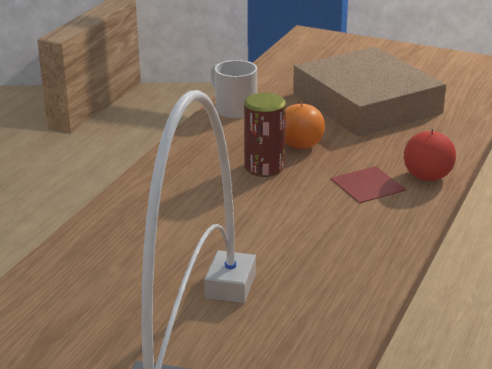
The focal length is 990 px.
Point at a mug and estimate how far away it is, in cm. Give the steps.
Location: (233, 86)
Edge pixels: (234, 60), (234, 118)
Size in the image = 118 - 60 = 58 px
Actual size ≈ 11.1 cm
Depth = focal length · actual size / size in the image = 990 · 11.1 / 58 = 189.5 cm
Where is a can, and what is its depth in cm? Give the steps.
Location: (264, 134)
Edge pixels: (264, 92), (264, 176)
Size in the image = 176 - 92 = 84 px
Actual size ≈ 13.4 cm
Depth = focal length · actual size / size in the image = 990 · 13.4 / 84 = 157.9 cm
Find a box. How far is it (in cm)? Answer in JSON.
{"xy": [368, 90], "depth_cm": 174.0}
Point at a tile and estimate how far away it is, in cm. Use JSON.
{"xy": [367, 184], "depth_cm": 155.8}
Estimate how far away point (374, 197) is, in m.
1.52
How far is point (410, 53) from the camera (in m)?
2.04
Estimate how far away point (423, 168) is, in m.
1.53
